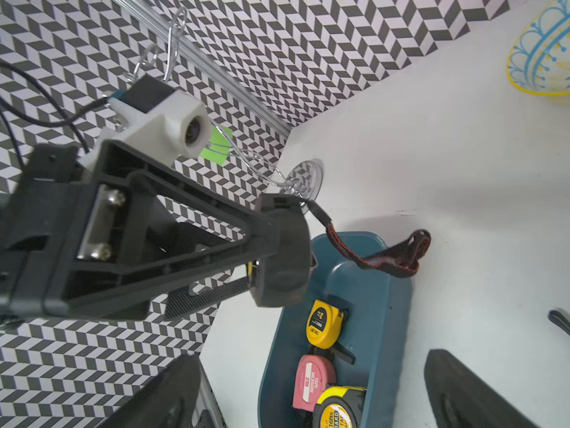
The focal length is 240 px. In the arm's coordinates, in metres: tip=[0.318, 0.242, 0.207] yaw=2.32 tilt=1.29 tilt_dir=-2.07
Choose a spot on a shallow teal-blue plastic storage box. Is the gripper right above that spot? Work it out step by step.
Shallow teal-blue plastic storage box: at (368, 344)
Going straight down, the gripper lands at: (469, 398)
Gap right in the image ≈ -0.083 m
Gap up in the image ≈ 0.053 m
Image right, in the arm's axes = (cos(yaw), sin(yaw)) = (cos(2.32), sin(2.32)) = (-0.681, 0.732)
Image up, in the arm's axes = (-sin(yaw), cos(yaw)) = (-0.732, -0.681)
Move = gap right × image right + gap up × image up = -0.083 × (-0.681, 0.732) + 0.053 × (-0.732, -0.681) = (0.018, -0.097) m
Goal = tip + move = (0.318, 0.242) + (0.018, -0.097) = (0.336, 0.145) m
Distance to move = √(0.018² + (-0.097)²) = 0.099 m
Lined up (within 0.02 m)? 0.099 ≥ 0.02, so no
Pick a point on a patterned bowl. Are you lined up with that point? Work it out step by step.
Patterned bowl: at (565, 57)
Going straight down, the gripper lands at: (469, 398)
Gap right in the image ≈ 0.189 m
Gap up in the image ≈ 0.240 m
Image right, in the arm's axes = (cos(yaw), sin(yaw)) = (cos(2.32), sin(2.32)) = (-0.681, 0.732)
Image up, in the arm's axes = (-sin(yaw), cos(yaw)) = (-0.732, -0.681)
Move = gap right × image right + gap up × image up = 0.189 × (-0.681, 0.732) + 0.240 × (-0.732, -0.681) = (-0.304, -0.025) m
Goal = tip + move = (0.318, 0.242) + (-0.304, -0.025) = (0.014, 0.217) m
Distance to move = √((-0.304)² + (-0.025)²) = 0.305 m
Lined up (within 0.02 m)? 0.305 ≥ 0.02, so no
